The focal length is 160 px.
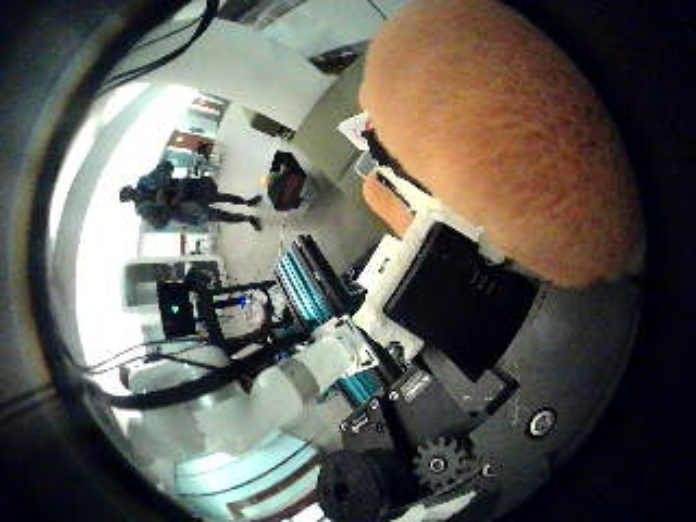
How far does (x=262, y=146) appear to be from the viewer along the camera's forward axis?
2.230 metres

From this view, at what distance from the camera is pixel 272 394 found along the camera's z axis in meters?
0.201

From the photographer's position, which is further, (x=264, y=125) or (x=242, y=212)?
(x=242, y=212)

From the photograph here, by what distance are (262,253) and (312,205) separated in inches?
42.87

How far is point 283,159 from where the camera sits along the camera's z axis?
1248 mm

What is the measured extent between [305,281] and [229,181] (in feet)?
13.754

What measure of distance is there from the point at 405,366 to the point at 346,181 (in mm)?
722

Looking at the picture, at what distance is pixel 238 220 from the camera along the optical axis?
2013mm

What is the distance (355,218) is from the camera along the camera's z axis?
48.26 inches

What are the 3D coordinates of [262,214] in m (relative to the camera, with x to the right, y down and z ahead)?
(-1.143, -0.584, 2.065)

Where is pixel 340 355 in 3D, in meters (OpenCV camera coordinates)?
(-0.010, 0.221, 0.329)

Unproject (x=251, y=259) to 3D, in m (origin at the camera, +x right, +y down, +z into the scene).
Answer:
(-1.429, 0.053, 2.280)

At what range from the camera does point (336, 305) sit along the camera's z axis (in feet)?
1.266

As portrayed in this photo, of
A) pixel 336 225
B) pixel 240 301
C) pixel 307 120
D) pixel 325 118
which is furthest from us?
pixel 240 301

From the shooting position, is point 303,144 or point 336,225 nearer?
point 303,144

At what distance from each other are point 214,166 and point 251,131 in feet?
10.150

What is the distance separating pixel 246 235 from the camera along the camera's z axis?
93.50 inches

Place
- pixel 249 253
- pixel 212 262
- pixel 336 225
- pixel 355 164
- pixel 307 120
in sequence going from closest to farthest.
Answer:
pixel 355 164 < pixel 307 120 < pixel 336 225 < pixel 249 253 < pixel 212 262

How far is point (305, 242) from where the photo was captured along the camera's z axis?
0.445 m

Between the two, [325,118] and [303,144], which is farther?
[303,144]

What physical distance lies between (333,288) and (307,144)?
901 mm

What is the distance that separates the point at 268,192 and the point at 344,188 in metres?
1.036

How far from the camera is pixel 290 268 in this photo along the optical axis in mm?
479
